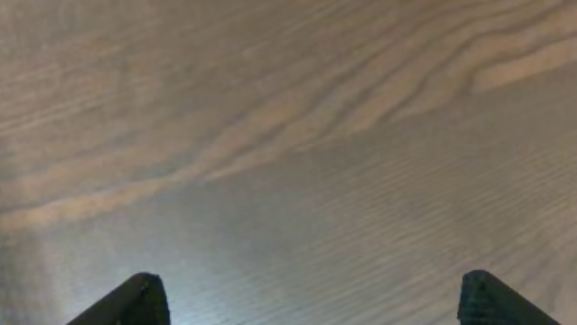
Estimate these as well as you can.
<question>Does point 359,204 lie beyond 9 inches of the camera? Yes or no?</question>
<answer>Yes</answer>
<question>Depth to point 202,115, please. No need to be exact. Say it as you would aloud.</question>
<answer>Sixteen inches</answer>
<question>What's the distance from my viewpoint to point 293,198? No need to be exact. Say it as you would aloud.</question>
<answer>Sixteen inches</answer>
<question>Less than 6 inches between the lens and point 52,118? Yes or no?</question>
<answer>No</answer>
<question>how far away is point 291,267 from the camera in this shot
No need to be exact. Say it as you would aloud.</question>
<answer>Sixteen inches</answer>
